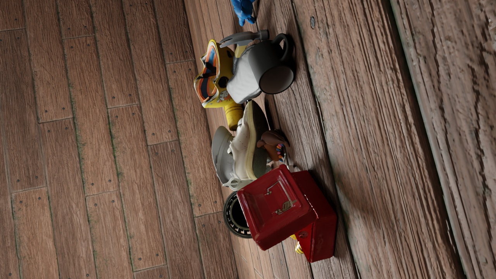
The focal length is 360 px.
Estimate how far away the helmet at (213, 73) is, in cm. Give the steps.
Opposite edges: (213, 39), (212, 108)
Actual size across the view ≈ 24.6 cm
Size in the image = √((213 - 212)² + (108 - 39)²) = 69 px
Depth = focal length × actual size / size in the image = 360 × 24.6 / 69 = 128.3 cm
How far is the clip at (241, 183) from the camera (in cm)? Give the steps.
Opposite edges: (229, 188), (268, 164)
Actual size across the view ≈ 13.9 cm
Size in the image = √((268 - 229)² + (188 - 164)²) = 46 px
Depth = focal length × actual size / size in the image = 360 × 13.9 / 46 = 108.8 cm
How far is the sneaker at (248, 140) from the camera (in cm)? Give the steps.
Opposite edges: (250, 100), (248, 179)
Actual size across the view ≈ 21.9 cm
Size in the image = √((250 - 248)² + (179 - 100)²) = 79 px
Depth = focal length × actual size / size in the image = 360 × 21.9 / 79 = 99.8 cm
